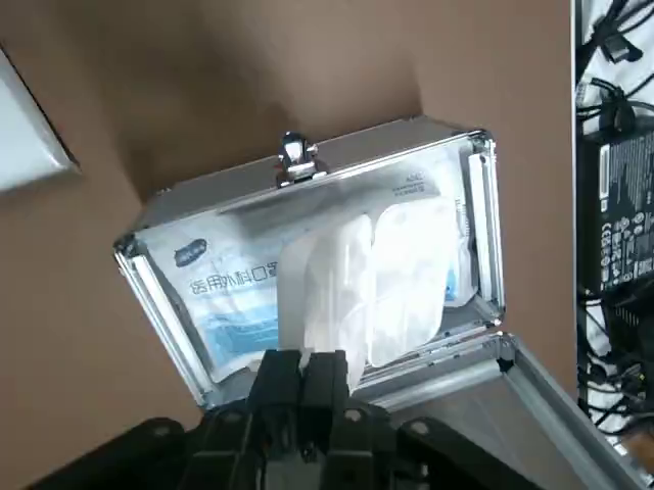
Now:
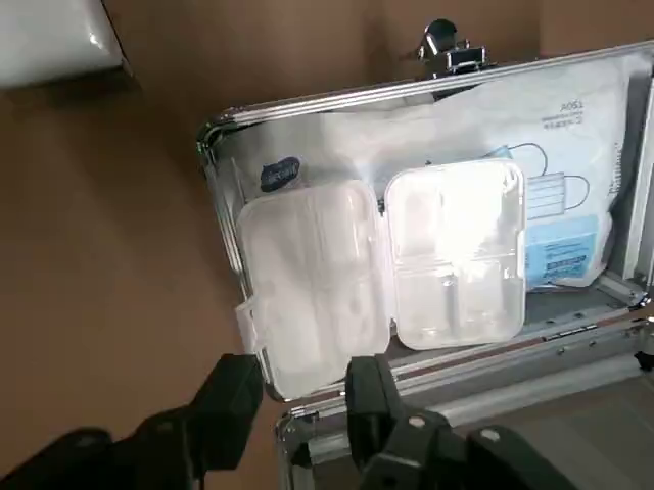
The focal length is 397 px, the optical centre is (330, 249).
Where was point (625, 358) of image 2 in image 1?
[488, 364]
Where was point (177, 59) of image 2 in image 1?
[113, 154]
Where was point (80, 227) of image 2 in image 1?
[59, 287]
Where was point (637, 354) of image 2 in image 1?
[498, 360]
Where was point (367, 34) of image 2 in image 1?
[266, 113]
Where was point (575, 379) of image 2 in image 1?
[447, 383]
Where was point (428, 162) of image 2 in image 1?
[305, 232]
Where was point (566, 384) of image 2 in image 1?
[439, 387]
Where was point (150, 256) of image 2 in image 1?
[118, 303]
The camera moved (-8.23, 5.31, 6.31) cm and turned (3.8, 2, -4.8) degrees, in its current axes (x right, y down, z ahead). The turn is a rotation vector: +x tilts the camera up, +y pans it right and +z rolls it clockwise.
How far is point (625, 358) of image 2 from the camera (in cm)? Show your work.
In image 1: (488, 364)
Lens distortion: small
Corrected for the turn = (488, 364) rotated by (-3.8, -2, 4.8) degrees = (464, 404)
Disparity in x = 464 - 625 = -161 px
Pixels from centre = 464 - 330 = 134 px
Depth = (focal length * move right - pixels from centre * move ahead) / disparity = (397 * (-8.23) - 134 * 6.31) / (-161) = (-3267.31 - 845.54) / (-161) = -4112.85 / (-161) = 25.5 cm
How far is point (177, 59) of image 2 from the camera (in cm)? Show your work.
In image 1: (113, 154)
Lens distortion: small
Corrected for the turn = (113, 154) rotated by (-3.8, -2, 4.8) degrees = (106, 161)
Disparity in y = 161 - 59 = 102 px
Pixels from centre = 161 - 249 = -88 px
Depth = (focal length * move down - pixels from centre * move ahead) / disparity = (397 * 5.31 - (-88) * 6.31) / 102 = (2108.07 - (-555.28)) / 102 = 2663.35 / 102 = 26.1 cm
